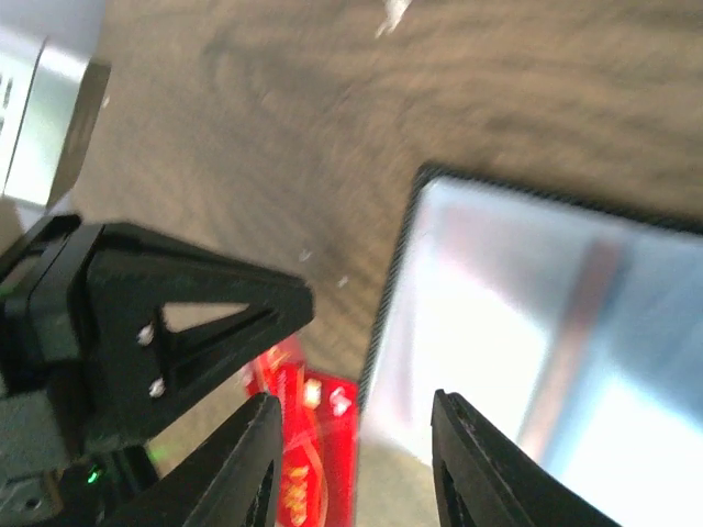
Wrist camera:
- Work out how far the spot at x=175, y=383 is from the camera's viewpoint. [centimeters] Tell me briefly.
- From the viewpoint of this photo, the spot at x=175, y=383 is 15.3 cm away.
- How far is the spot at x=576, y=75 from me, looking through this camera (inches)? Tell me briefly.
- The distance from the camera to the spot at x=576, y=75 is 5.1 in.
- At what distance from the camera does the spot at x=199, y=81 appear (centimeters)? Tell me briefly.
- The spot at x=199, y=81 has a depth from the camera of 27.6 cm.
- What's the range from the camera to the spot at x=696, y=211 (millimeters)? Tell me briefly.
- Measured from the camera, the spot at x=696, y=211 is 110 mm away.
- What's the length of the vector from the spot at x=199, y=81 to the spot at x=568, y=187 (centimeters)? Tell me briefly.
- As the crow flies, the spot at x=199, y=81 to the spot at x=568, y=187 is 23.9 cm.
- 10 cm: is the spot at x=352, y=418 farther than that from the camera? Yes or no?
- yes
